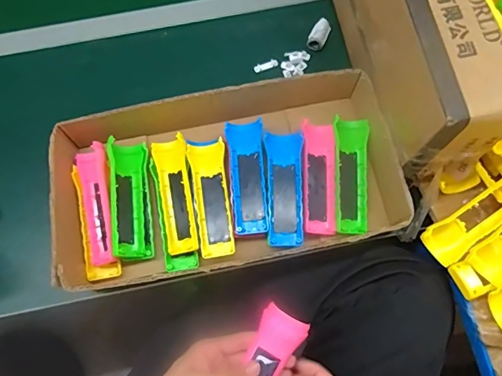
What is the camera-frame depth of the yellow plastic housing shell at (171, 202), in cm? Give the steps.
Opposite edges: (168, 141), (183, 254)
Physical size across the view: about 14.9 cm
Apparent size = sqrt((183 - 168)^2 + (254 - 141)^2) = 114 px
Focal length: about 420 px
Distance from the camera = focal length * physical size / apparent size = 420 * 14.9 / 114 = 54.9 cm
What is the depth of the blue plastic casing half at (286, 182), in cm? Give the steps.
Opposite edges: (284, 134), (283, 247)
Physical size across the view: about 14.9 cm
Apparent size = sqrt((284 - 283)^2 + (247 - 134)^2) = 113 px
Distance from the camera = focal length * physical size / apparent size = 420 * 14.9 / 113 = 55.4 cm
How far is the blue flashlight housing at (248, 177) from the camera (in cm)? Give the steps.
Opposite edges: (243, 124), (255, 235)
Physical size across the view: about 14.8 cm
Apparent size = sqrt((255 - 243)^2 + (235 - 124)^2) = 112 px
Distance from the camera = focal length * physical size / apparent size = 420 * 14.8 / 112 = 55.5 cm
